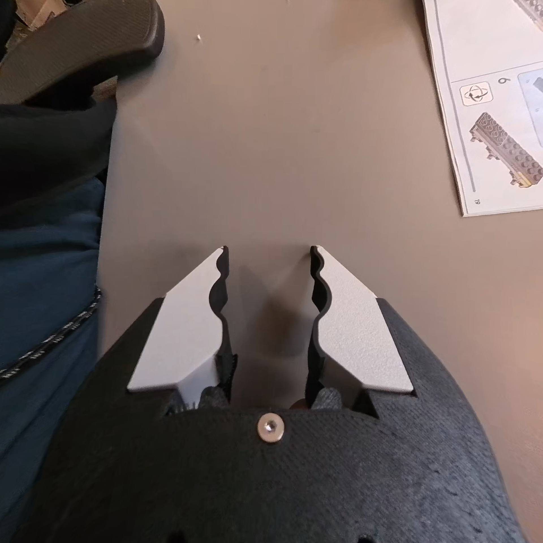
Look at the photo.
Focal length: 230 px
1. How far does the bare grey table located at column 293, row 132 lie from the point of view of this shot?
7.0 in.
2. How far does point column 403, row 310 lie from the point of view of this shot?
5.3 in.
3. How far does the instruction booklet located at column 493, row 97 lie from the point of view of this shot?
5.7 in.
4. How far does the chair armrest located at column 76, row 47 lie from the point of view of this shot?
9.1 in.
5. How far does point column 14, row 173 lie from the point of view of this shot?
6.3 in.
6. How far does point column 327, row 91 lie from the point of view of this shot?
7.0 in.
